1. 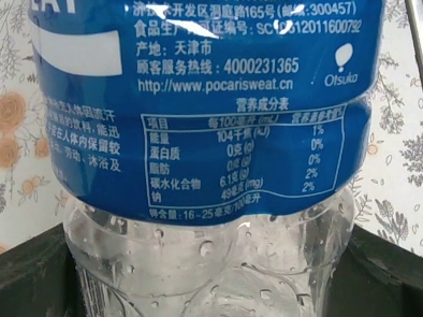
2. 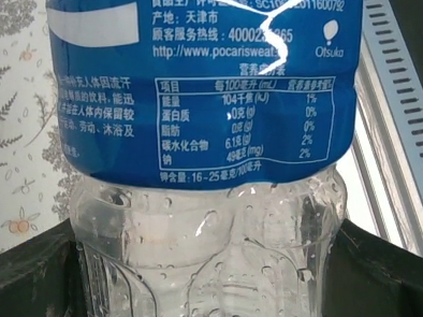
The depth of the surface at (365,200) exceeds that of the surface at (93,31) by 0.31 meters.
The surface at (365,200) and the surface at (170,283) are 0.33 meters apart.
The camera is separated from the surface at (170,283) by 0.08 meters.
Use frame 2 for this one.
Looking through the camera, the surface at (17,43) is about 0.40 meters away.
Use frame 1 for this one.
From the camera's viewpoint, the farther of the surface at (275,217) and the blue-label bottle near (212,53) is the surface at (275,217).
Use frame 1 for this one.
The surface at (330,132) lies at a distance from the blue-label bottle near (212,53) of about 0.02 meters.
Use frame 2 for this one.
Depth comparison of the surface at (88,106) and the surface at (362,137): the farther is the surface at (362,137).
